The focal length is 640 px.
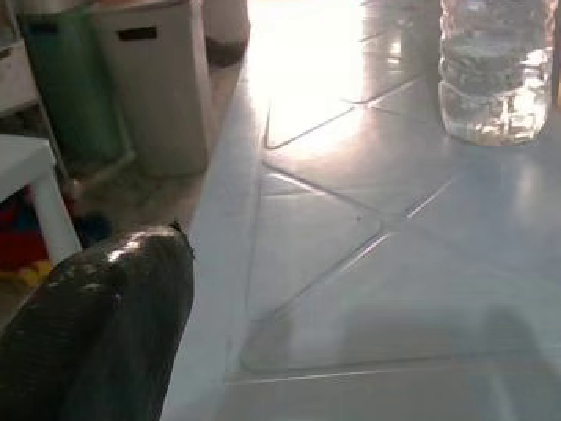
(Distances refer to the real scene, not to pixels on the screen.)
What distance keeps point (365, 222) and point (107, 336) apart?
23.5 centimetres

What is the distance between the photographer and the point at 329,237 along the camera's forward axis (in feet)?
0.95

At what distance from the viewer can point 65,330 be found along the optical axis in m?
0.07

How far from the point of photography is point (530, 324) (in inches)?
8.81

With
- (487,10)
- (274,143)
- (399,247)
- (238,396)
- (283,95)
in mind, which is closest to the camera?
(238,396)

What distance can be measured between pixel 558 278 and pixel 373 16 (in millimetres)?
508

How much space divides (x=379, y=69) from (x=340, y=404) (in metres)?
0.37

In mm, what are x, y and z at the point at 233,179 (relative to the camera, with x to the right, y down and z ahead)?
(-25, -17, 354)

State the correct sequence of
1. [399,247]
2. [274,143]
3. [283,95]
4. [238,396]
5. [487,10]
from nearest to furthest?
[238,396] → [399,247] → [487,10] → [274,143] → [283,95]

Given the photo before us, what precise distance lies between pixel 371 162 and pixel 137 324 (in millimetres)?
290

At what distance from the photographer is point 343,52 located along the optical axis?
1.887 ft

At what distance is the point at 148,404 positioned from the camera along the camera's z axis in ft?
0.28

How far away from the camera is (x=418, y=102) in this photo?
43.8 cm

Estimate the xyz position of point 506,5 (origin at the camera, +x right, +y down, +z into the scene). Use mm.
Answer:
(118, -108, 327)

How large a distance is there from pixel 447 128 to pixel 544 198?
96 millimetres

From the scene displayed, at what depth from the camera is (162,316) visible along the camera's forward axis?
0.09m

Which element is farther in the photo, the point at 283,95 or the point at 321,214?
the point at 283,95

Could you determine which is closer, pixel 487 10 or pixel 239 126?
pixel 487 10

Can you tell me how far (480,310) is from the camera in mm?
234

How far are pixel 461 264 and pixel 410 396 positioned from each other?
7.8 centimetres

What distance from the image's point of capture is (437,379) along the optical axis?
0.675 feet

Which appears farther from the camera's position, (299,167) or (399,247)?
(299,167)

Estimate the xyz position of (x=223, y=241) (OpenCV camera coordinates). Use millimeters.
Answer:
(-25, 14, 296)
